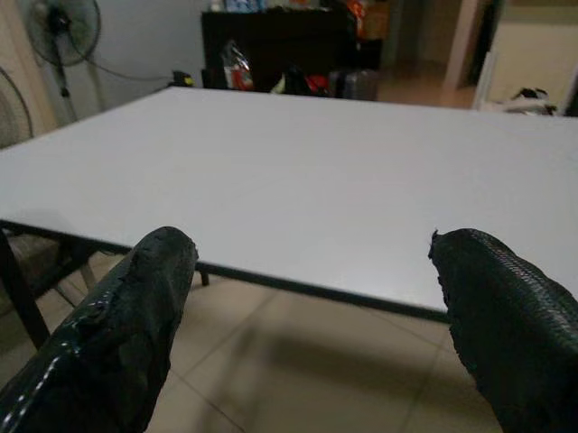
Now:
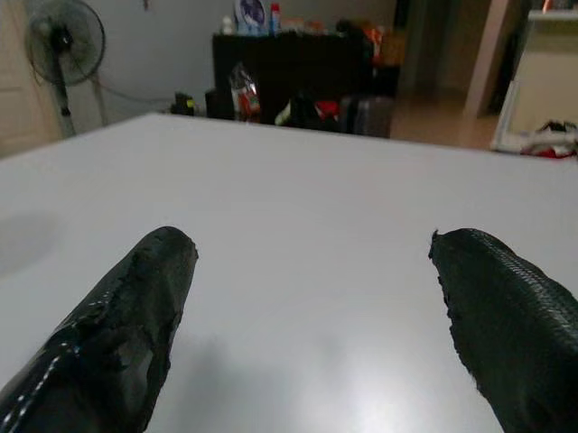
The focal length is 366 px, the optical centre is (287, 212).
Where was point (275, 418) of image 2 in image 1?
[346, 268]
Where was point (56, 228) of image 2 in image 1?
[136, 176]
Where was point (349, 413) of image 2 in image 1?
[392, 264]
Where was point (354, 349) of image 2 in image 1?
[389, 235]
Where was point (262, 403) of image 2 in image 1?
[336, 262]
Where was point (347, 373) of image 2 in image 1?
[387, 247]
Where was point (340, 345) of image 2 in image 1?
[378, 233]
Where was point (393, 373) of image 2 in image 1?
[417, 245]
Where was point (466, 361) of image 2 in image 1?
on the gripper
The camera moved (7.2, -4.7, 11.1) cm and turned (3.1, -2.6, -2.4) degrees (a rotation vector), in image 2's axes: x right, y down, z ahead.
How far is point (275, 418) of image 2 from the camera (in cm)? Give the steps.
In image 1: (346, 268)
Lens distortion: small
Corrected for the turn = (346, 268) rotated by (-3.1, 2.6, 2.4) degrees = (361, 292)
Shift in y = 292 - 418 = -126 px
Pixels from centre = 292 - 212 = 80 px
Depth = (focal length * move down - pixels from centre * move ahead) / shift = (366 * (-4.7) - 80 * 11.1) / (-126) = (-1720.2 - 888) / (-126) = -2608.2 / (-126) = 20.7 cm
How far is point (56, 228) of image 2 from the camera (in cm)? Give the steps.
In image 1: (136, 176)
Lens distortion: small
Corrected for the turn = (136, 176) rotated by (-3.1, 2.6, 2.4) degrees = (157, 191)
Shift in x = 157 - 56 = 101 px
Pixels from centre = 157 - 287 = -130 px
Depth = (focal length * move right - pixels from centre * move ahead) / shift = (366 * 7.2 - (-130) * 11.1) / 101 = (2635.2 - (-1443)) / 101 = 4078.2 / 101 = 40.4 cm
